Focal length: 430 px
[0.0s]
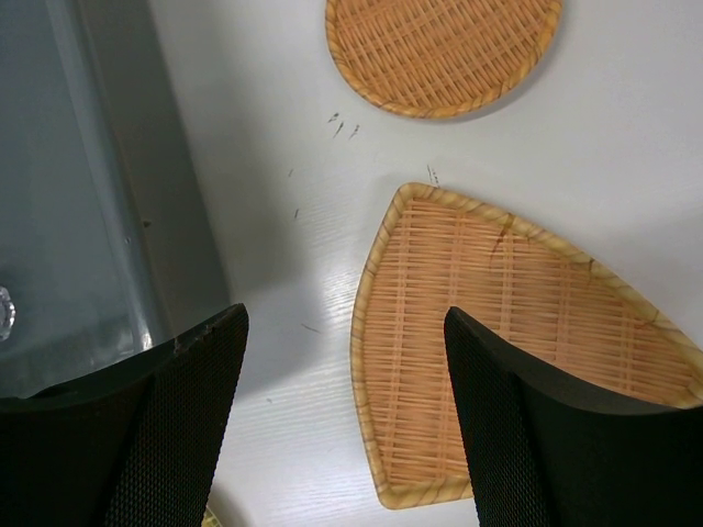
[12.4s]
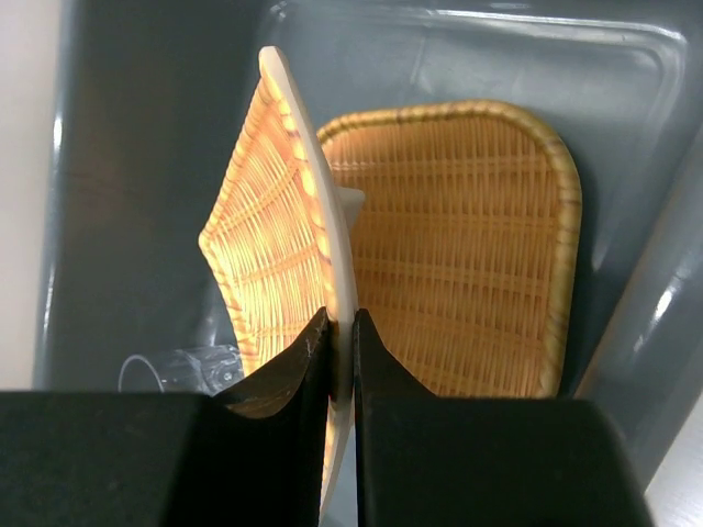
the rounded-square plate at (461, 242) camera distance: 0.25 m
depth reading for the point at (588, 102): 0.22 m
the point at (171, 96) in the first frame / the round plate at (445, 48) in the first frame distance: 0.25 m
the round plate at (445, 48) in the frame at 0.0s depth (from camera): 0.33 m
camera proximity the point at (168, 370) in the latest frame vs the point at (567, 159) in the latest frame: the point at (567, 159) in the latest frame
